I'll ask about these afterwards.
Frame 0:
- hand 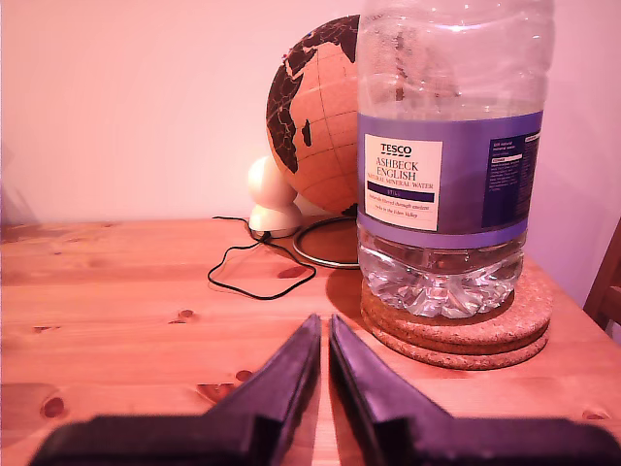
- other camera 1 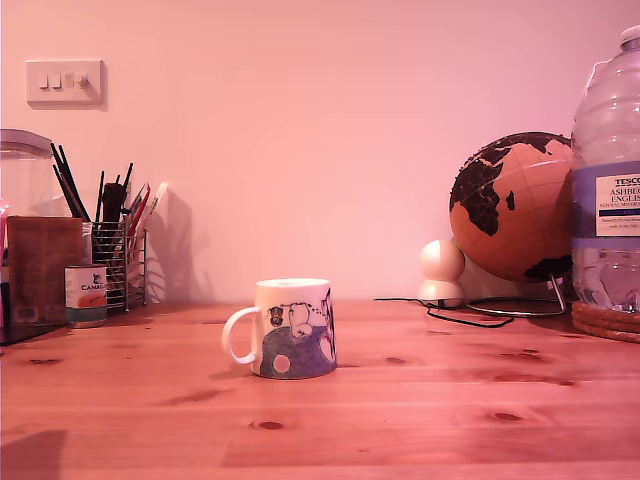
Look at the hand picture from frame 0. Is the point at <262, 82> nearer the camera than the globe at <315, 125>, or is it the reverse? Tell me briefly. The globe at <315, 125> is the nearer one.
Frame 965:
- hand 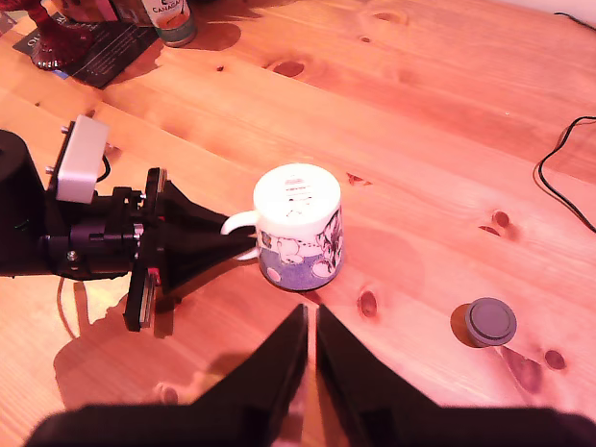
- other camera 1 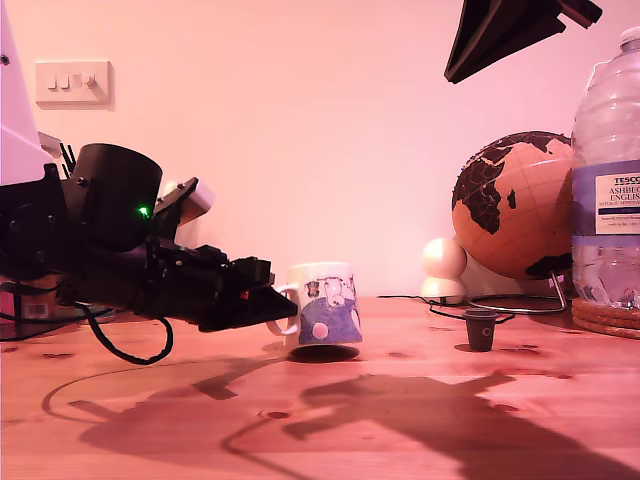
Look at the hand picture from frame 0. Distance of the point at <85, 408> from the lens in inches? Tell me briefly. The depth is 13.7in.
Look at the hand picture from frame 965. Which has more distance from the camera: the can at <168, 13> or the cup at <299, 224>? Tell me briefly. The farther one is the can.
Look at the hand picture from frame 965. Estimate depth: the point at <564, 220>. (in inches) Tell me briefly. Roughly 15.6in.
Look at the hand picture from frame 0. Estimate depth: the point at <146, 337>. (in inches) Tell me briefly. 17.3in or so.
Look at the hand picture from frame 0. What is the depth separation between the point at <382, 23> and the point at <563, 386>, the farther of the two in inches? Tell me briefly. It's 2.1in farther away.
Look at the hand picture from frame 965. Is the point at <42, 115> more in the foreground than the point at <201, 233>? No.
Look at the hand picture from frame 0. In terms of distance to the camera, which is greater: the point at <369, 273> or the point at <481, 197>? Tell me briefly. The point at <369, 273> is further away.
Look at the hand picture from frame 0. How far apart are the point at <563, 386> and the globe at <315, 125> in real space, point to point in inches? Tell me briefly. Roughly 12.7in in a straight line.
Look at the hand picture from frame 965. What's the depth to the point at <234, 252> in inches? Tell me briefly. Looks like 14.9in.
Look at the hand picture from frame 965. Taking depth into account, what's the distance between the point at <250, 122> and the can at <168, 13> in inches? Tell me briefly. approx 7.7in
